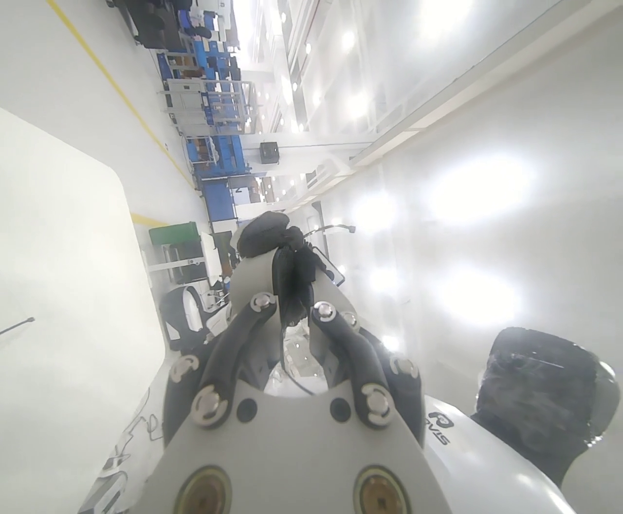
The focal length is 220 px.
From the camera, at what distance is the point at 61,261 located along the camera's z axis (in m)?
0.379

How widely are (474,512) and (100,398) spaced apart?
592 mm

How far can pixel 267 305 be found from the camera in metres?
0.094

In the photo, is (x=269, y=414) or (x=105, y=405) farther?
(x=105, y=405)

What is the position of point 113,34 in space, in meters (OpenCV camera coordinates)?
(-2.120, -2.512, 2.468)

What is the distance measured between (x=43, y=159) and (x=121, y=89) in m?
3.026

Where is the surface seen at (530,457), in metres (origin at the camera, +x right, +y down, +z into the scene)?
(0.389, 0.340, 0.366)

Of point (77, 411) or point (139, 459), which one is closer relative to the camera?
point (77, 411)

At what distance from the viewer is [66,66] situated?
1598 mm

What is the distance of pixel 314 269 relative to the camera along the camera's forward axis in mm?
119

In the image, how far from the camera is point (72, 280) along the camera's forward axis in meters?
0.394

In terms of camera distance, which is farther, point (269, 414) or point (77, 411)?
point (77, 411)

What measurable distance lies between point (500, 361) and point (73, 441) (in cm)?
78.1

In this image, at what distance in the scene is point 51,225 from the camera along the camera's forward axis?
0.372 metres

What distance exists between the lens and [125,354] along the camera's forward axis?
503 millimetres

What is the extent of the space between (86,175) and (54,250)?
0.219m

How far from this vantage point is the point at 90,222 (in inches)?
18.58
